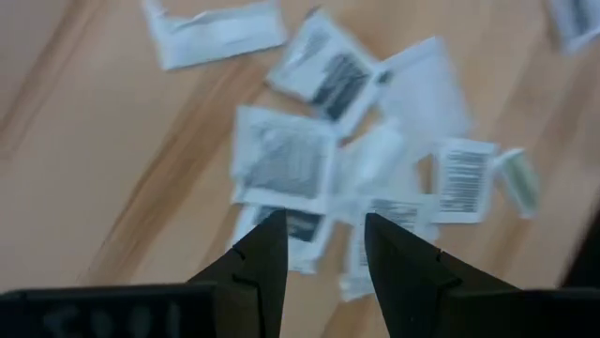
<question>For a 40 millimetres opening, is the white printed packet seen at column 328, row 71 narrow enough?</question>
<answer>no</answer>
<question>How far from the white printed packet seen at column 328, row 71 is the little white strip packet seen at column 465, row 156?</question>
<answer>111 millimetres</answer>
